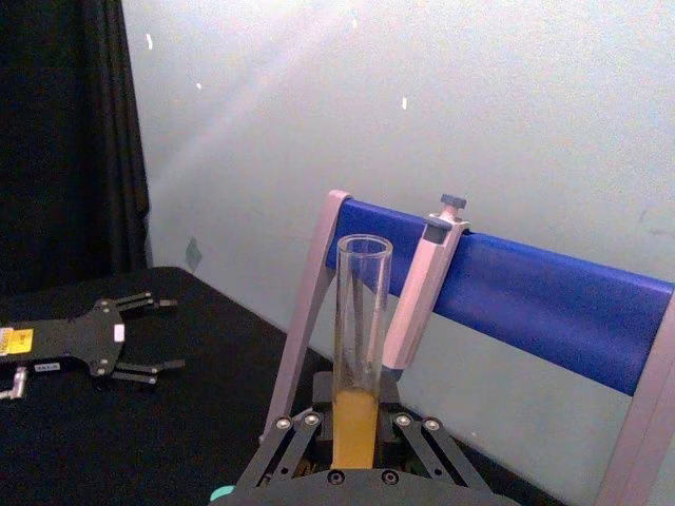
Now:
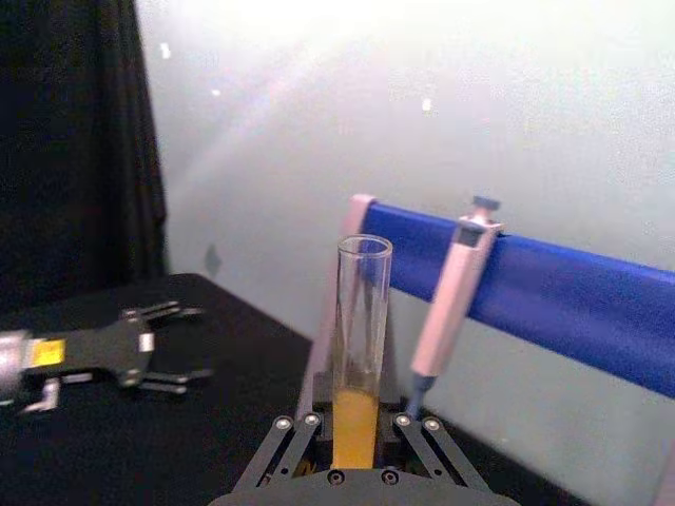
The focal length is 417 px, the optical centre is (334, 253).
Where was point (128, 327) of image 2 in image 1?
[100, 317]
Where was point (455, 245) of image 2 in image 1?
[423, 241]
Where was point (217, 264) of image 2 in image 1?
[197, 257]
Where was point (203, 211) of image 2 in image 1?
[184, 205]
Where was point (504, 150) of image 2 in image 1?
[477, 149]
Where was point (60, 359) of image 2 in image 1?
[30, 348]
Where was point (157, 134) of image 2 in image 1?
[140, 126]
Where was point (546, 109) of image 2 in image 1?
[518, 110]
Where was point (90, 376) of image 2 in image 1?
[59, 366]
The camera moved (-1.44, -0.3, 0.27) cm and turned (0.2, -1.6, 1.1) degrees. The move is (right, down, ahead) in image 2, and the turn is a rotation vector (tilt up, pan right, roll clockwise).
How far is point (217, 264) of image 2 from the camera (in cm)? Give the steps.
Match in image 1: (197, 257)
Lens distortion: small
Without the rotation = (197, 257) rotated by (-0.2, 1.6, -1.1) degrees = (210, 261)
Disparity in x = 210 - 217 = -7 px, too small to triangulate
Estimated depth ~ 84.2 cm
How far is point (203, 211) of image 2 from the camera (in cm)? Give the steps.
Match in image 1: (184, 205)
Lens distortion: small
Without the rotation = (184, 205) rotated by (-0.2, 1.6, -1.1) degrees = (196, 210)
Disparity in x = 196 - 203 = -7 px, too small to triangulate
Estimated depth ~ 84.1 cm
